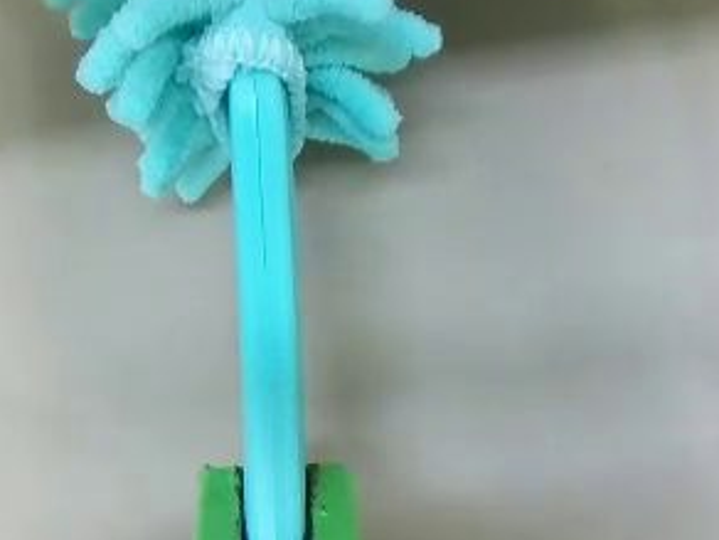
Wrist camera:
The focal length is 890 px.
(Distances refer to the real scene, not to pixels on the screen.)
[request] I'd like to know the distance between point (318, 380) and point (528, 178). Roughly is fine.
[reply] ~71 mm.
[request] I'd like to know the distance between point (592, 265) and point (183, 302). Roughly is fine.
[reply] ~102 mm.
[request] I'd like to know the distance between point (267, 104) and point (538, 25). Roughly is fine.
[reply] ~103 mm.
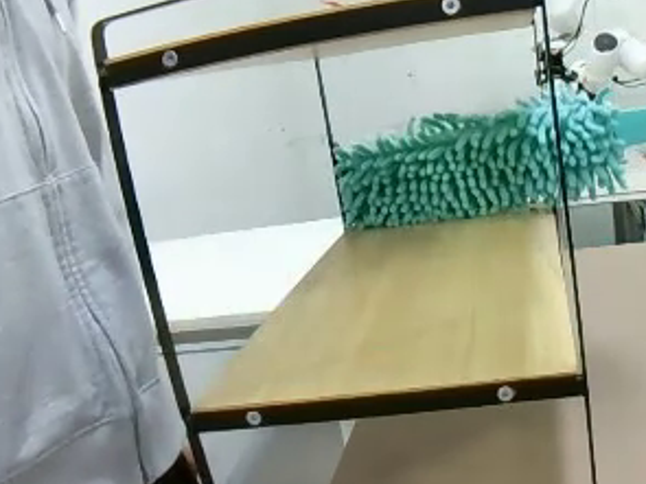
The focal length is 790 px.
[request] I'd like to know the distance between point (156, 202) and point (3, 261). Roughly is fine.
[reply] ~1913 mm.
[request] I'd like to know the distance between point (277, 55) and point (447, 309). Roughly is fine.
[reply] ~199 mm.
[request] I'd like to know the distance between point (458, 347) and point (233, 134). Roughly is fine.
[reply] ~2784 mm.
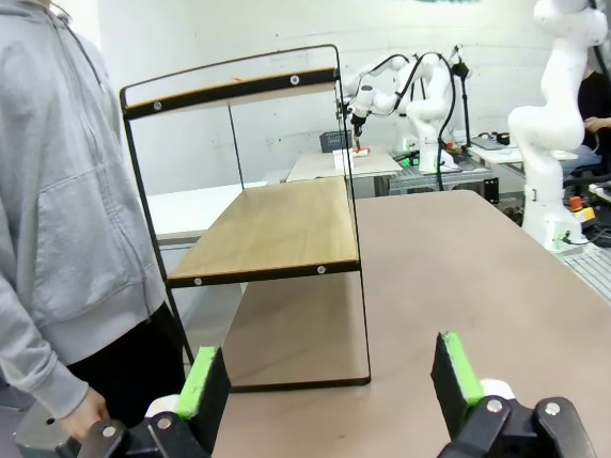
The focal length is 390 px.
[request] I'd like to know the distance between point (475, 27) and point (510, 92). Roughly is fine.
[reply] ~743 mm.
[request] I'd like to know the distance between point (110, 154) and point (388, 132). Roughly is fine.
[reply] ~3127 mm.
[request] I'd like to know the distance between point (515, 115) and point (579, 49). Roughly is fine.
[reply] ~275 mm.
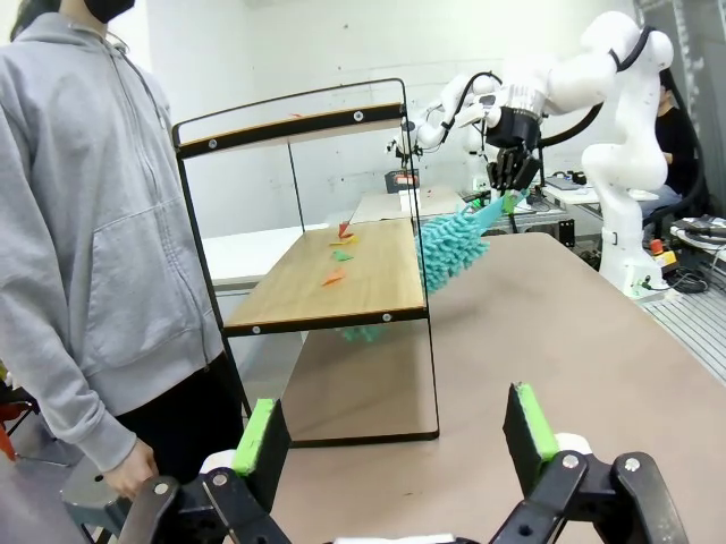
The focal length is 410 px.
[request] I'd like to know the distance between point (193, 93) and point (219, 262). Roughly is fine.
[reply] ~1504 mm.
[request] I'd like to know the distance between point (376, 311) and point (369, 159). Roughly is fine.
[reply] ~3370 mm.
[request] I'd like to know the distance between point (202, 498) and point (318, 185). Roughly is fine.
[reply] ~3681 mm.
